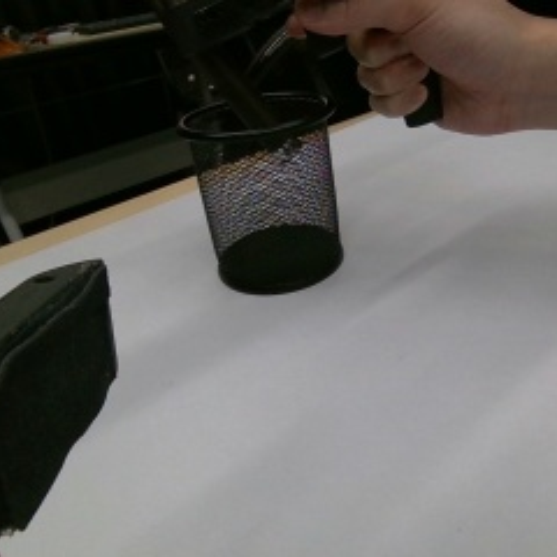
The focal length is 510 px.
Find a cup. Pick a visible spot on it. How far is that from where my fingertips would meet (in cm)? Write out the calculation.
Where the fingertips would meet: pixel (360, 287), depth ≈ 11.2 cm
Cup: pixel (263, 168), depth ≈ 26.9 cm
Ahead = object depth - fingertip depth = 26.9 - 11.2 = 15.7 cm
Right of the fingertips ≈ -3.8 cm
Down from the fingertips ≈ -6.1 cm
Total distance = √(ahead² + right² + down²) = √(15.7² + (-3.8)² + (-6.1)²) = 17.3 cm
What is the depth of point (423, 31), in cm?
24.2
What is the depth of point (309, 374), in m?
0.240
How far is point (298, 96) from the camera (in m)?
0.309
